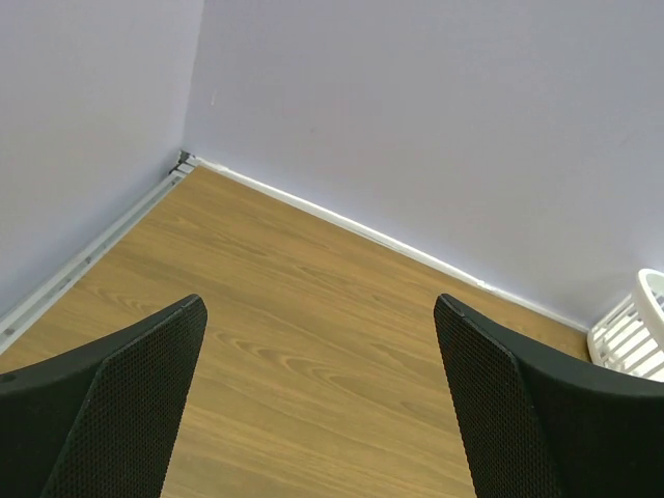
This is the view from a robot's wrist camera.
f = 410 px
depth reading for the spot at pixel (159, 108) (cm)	59.5
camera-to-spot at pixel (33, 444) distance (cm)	6.7
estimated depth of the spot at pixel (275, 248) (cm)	62.5
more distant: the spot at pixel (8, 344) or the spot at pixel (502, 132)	spot at pixel (502, 132)
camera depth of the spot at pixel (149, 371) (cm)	10.7
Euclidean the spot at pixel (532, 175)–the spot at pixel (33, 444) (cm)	71.2
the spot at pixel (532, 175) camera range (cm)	65.4
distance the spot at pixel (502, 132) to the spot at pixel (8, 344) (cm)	67.7
